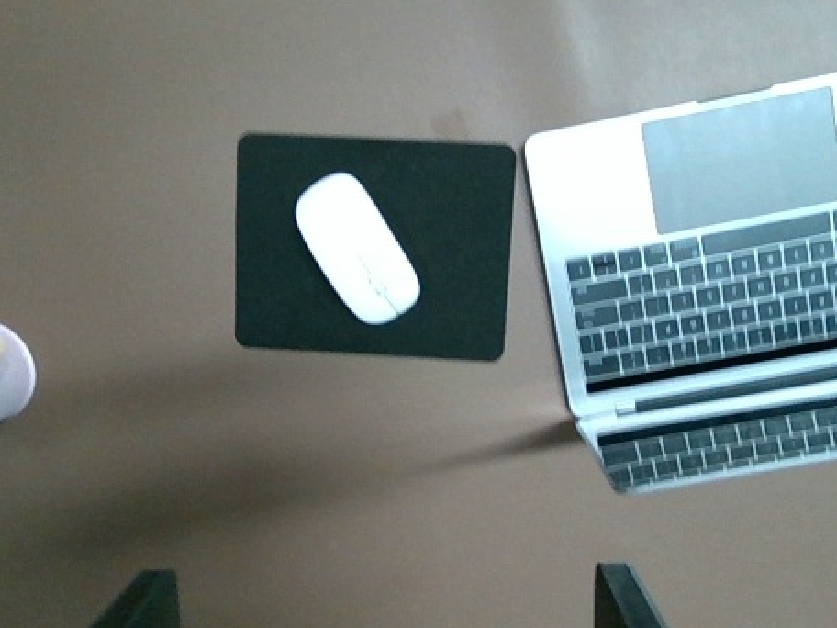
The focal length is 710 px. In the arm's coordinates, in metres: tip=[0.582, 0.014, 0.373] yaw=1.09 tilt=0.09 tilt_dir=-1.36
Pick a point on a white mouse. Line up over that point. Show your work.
White mouse: pixel (353, 246)
Going straight down, the gripper lands at: (455, 324)
Gap right in the image: about -0.071 m
Gap up in the image: about 0.061 m
Image right, in the arm's axes = (cos(yaw), sin(yaw)) = (cos(1.09), sin(1.09)) = (0.462, 0.887)
Image up, in the arm's axes = (-sin(yaw), cos(yaw)) = (-0.887, 0.462)
Move = gap right * image right + gap up * image up = -0.071 * (0.462, 0.887) + 0.061 * (-0.887, 0.462) = (-0.087, -0.035) m
Goal = tip + move = (0.582, 0.014) + (-0.087, -0.035) = (0.495, -0.021) m
Length of the move = sqrt((-0.087)^2 + (-0.035)^2) = 0.094 m
Lined up to begin with (within 0.02 m)? 0.094 >= 0.02, so no
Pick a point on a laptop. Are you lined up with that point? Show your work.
Laptop: pixel (762, 283)
Going straight down, the gripper lands at: (455, 324)
Gap right in the image: about 0.225 m
Gap up in the image: about 0.028 m
Image right, in the arm's axes = (cos(yaw), sin(yaw)) = (cos(1.09), sin(1.09)) = (0.462, 0.887)
Image up, in the arm's axes = (-sin(yaw), cos(yaw)) = (-0.887, 0.462)
Move = gap right * image right + gap up * image up = 0.225 * (0.462, 0.887) + 0.028 * (-0.887, 0.462) = (0.079, 0.213) m
Goal = tip + move = (0.582, 0.014) + (0.079, 0.213) = (0.661, 0.227) m
Length of the move = sqrt(0.079^2 + 0.213^2) = 0.227 m
Lined up (within 0.02 m)? 0.227 >= 0.02, so no
